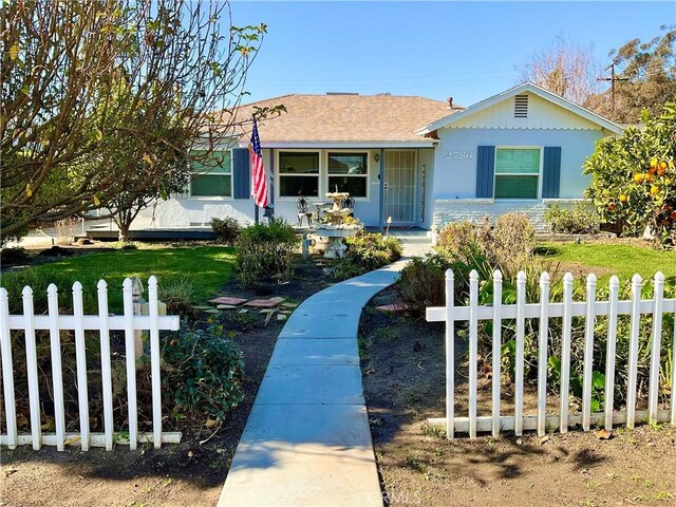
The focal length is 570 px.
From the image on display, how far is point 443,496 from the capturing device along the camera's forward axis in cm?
321

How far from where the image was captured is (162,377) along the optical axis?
4184 millimetres

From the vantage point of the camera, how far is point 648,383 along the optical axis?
4656mm

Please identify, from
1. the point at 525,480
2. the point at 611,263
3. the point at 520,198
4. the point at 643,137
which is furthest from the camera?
the point at 520,198

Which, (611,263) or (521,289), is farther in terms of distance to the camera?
(611,263)

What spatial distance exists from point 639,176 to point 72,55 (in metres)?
4.78

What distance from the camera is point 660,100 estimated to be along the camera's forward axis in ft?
121

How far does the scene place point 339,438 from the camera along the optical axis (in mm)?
3869

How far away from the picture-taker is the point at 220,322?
7000mm

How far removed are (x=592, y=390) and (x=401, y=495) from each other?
74.8 inches

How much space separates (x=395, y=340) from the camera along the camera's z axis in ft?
20.5

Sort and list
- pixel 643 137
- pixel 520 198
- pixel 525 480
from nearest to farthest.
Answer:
1. pixel 525 480
2. pixel 643 137
3. pixel 520 198

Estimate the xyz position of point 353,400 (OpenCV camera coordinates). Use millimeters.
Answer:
(121, 1165, 4523)

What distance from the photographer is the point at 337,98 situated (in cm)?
2184

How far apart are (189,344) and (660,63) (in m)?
43.7

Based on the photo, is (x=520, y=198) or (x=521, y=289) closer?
(x=521, y=289)

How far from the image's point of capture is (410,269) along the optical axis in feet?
24.3

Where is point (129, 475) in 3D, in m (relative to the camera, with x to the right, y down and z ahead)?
(-1.27, 1.35, 3.47)

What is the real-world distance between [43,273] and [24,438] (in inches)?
112

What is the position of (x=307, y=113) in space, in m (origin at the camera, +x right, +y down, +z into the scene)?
(-1.05, -4.88, 19.92)

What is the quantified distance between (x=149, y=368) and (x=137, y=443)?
634 mm

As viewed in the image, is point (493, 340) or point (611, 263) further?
point (611, 263)

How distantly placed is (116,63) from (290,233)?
668 centimetres
